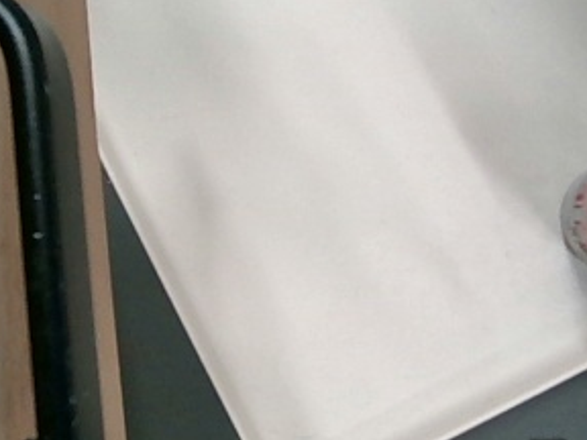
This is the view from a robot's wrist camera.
Estimate depth: pixel [549, 231]. In cm, please. Digits only. Answer: 37.6
Of pixel [74, 239] and pixel [192, 318], which has the smaller depth? Answer: pixel [74, 239]
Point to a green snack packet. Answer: no green snack packet in this image
Could you tell me how far apart the black handle located at [41, 204] and pixel [229, 198] really are? In cm, please. Digits only. Answer: 26.8
